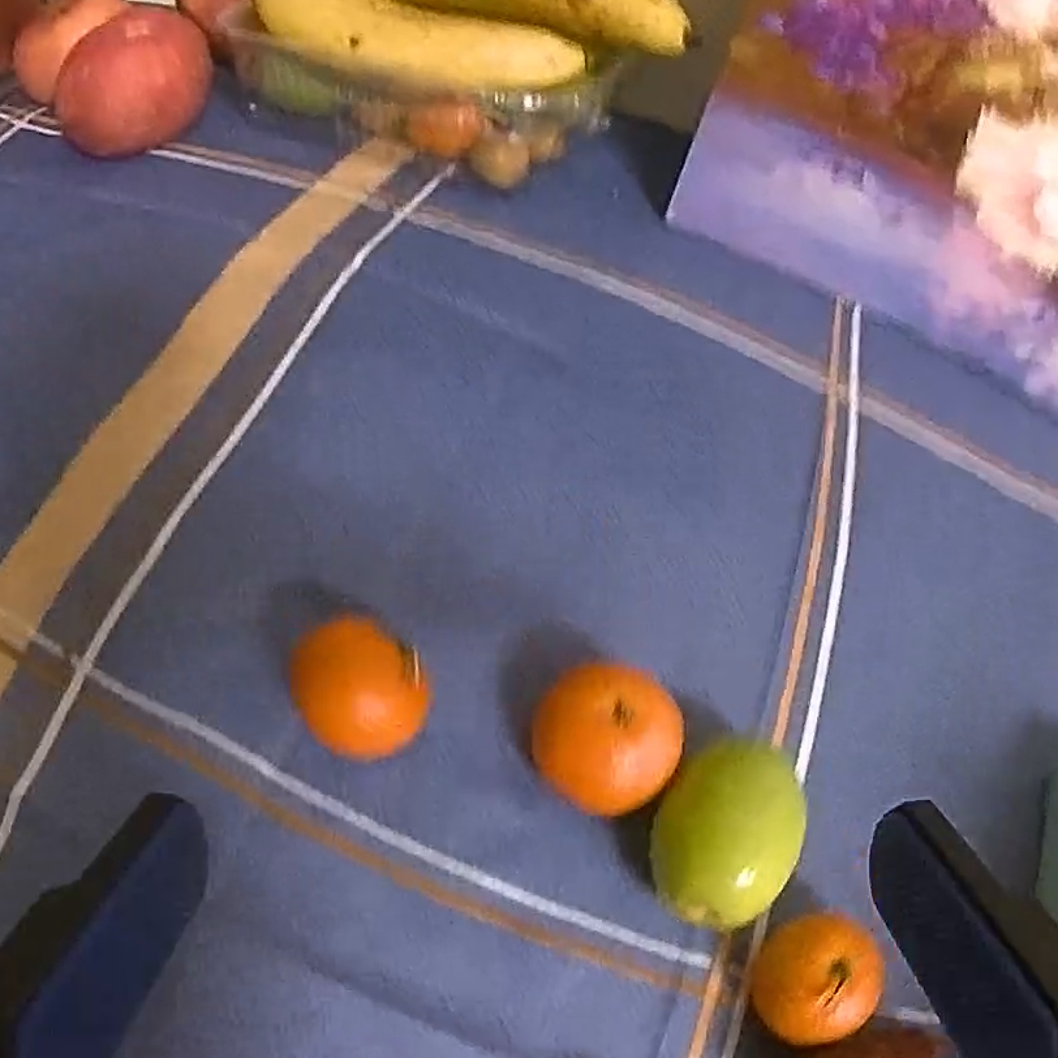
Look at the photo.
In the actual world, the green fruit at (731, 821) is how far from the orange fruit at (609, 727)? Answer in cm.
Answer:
That's roughly 3.7 cm.
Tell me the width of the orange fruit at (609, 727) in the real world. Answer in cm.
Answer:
Around 3.7 cm, I'd say.
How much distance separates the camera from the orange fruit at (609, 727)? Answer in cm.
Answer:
The depth is 18.8 cm.
